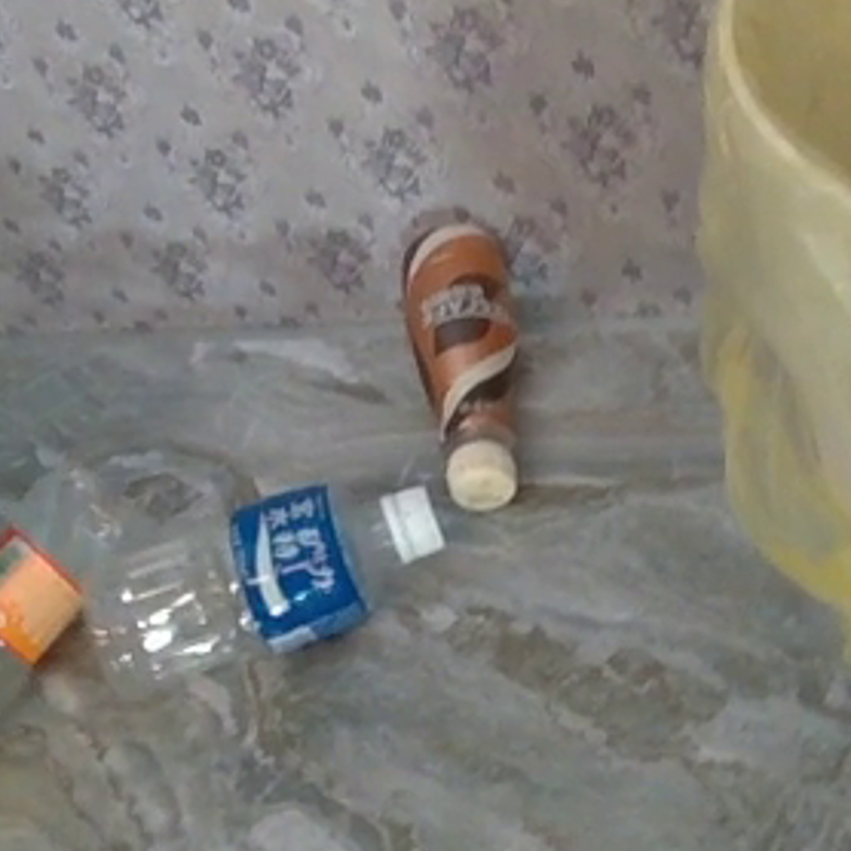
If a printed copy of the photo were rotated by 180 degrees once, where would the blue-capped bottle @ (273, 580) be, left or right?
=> right
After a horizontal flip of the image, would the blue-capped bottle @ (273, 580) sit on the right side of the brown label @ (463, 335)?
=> yes
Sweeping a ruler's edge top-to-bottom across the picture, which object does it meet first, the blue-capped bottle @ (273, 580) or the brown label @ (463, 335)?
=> the brown label
